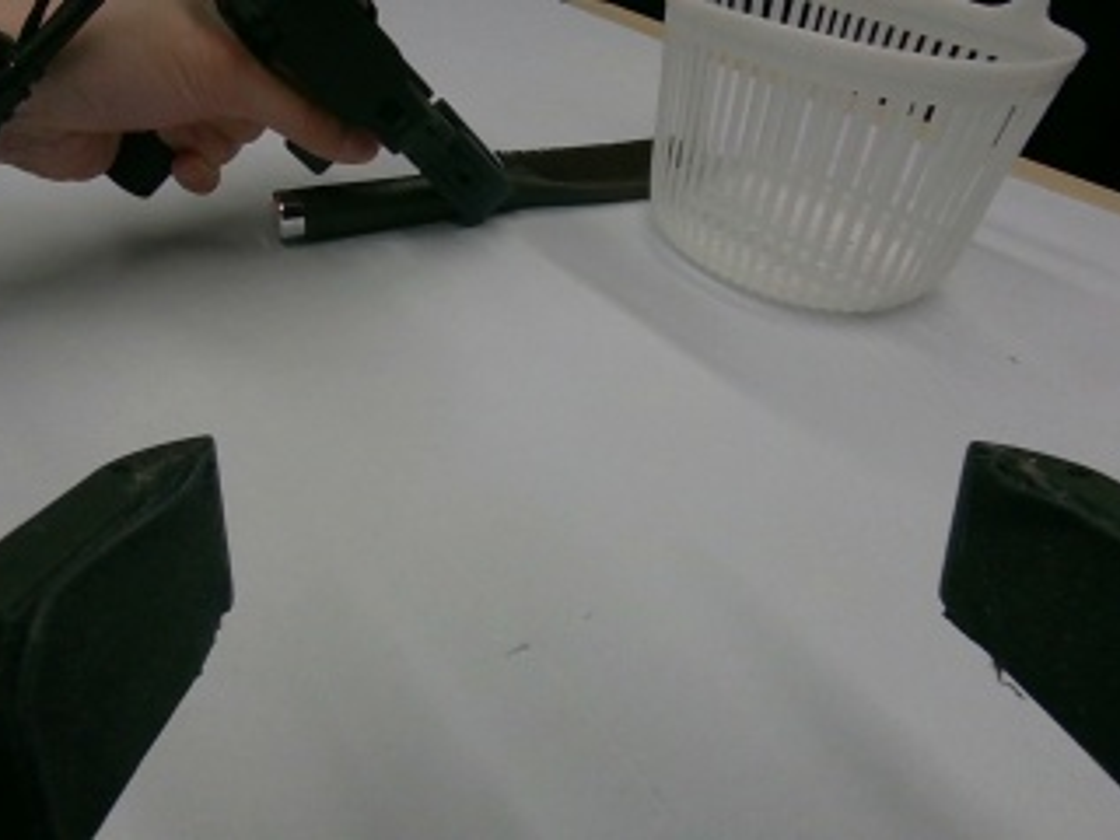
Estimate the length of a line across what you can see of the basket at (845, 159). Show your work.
Physical size ≈ 12.6 cm
Edge pixels: (652, 157), (1016, 157)
Size in the image = 1016 − 652 = 364 px
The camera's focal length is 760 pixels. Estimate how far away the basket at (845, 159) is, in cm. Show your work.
Distance = focal length × physical size / size in the image = 760 × 12.6 / 364 = 26.3 cm
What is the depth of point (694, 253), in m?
0.308
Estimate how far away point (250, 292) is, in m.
0.279
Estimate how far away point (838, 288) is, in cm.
27.5
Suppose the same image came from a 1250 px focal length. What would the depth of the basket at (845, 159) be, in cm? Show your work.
Distance = focal length × physical size / size in the image = 1250 × 12.6 / 364 = 43.3 cm
